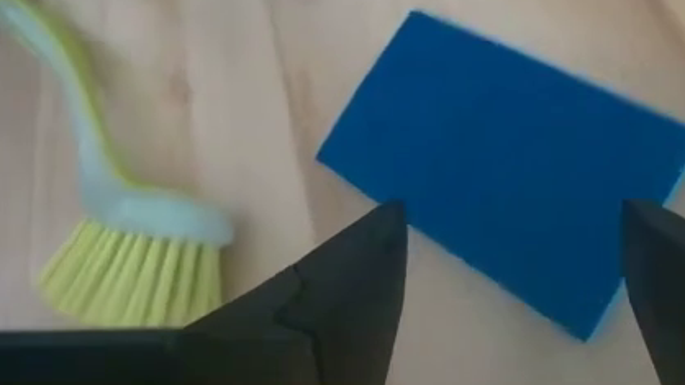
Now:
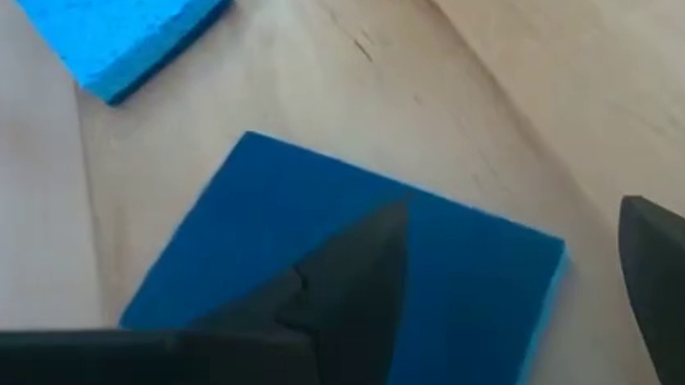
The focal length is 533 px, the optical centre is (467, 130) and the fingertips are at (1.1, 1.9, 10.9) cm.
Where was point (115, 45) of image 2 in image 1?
out of view
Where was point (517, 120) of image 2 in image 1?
[662, 15]
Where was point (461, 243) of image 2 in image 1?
[605, 125]
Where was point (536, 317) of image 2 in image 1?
[667, 194]
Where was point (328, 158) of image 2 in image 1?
[485, 40]
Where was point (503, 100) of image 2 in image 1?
out of view
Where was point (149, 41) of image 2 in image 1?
out of view
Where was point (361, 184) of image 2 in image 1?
[515, 67]
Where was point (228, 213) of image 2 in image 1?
[400, 81]
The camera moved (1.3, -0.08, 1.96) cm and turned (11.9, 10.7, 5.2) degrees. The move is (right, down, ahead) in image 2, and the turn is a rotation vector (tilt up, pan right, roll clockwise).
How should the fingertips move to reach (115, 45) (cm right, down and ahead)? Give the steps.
Match in image 1: out of view, so can't triangulate
Depth: about 19.5 cm
Right of the camera: about -13.0 cm
Down from the camera: about -3.2 cm
Offset = (right, down, depth) - fingertips = (-13.0, -3.2, 19.5) - (1.1, 1.9, 10.9) = (-14.1, -5.1, 8.6) cm
If I closed now, would that point be between the fingertips? no
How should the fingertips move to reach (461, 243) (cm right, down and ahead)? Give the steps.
Match in image 1: (605, 125)
Lens distortion: small
With the camera's turn undone = (605, 125) rotated by (-11.9, -10.7, -5.2) degrees = (508, 228)
Disparity in x = 508 - 461 = 47 px
Pixels from centre = 508 - 467 = 41 px
Depth = (focal length * move right - pixels from centre * move ahead) / disparity = (533 * 1.3 - 41 * 1.96) / 47 = (692.9 - 80.36) / 47 = 612.54 / 47 = 13.0 cm
Right of the camera = (x - centre x) * depth / focal length = (461 - 467) * 13.0 / 533 = -0.1 cm
Down from the camera = (y - centre y) * depth / focal length = (243 - 130) * 13.0 / 533 = 2.8 cm
Offset = (right, down, depth) - fingertips = (-0.1, 2.8, 13.0) - (1.1, 1.9, 10.9) = (-1.2, 0.9, 2.1) cm
If I closed now, would that point be between the fingertips? no
